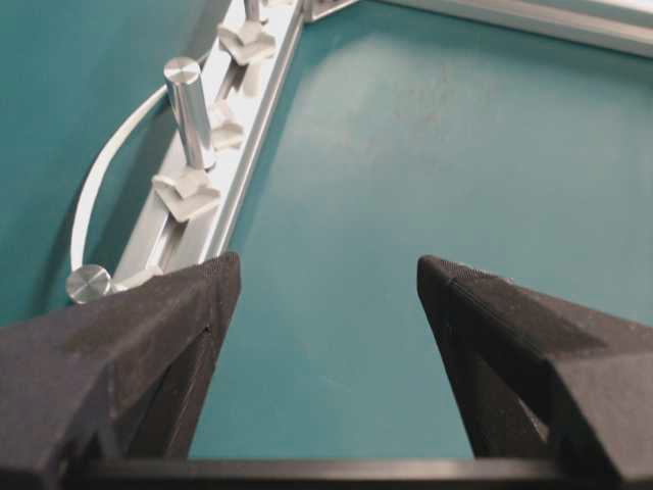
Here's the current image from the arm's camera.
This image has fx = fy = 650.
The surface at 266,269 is 0.00 metres above the tabletop.
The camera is 0.25 metres above the tabletop.
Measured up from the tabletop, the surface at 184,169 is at 0.03 metres.
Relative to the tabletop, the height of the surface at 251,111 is 0.03 metres.
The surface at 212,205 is 0.03 metres above the tabletop.
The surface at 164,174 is 0.04 metres above the tabletop.
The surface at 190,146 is 0.05 metres above the tabletop.
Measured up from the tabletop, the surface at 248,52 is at 0.03 metres.
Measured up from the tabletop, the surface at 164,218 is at 0.03 metres.
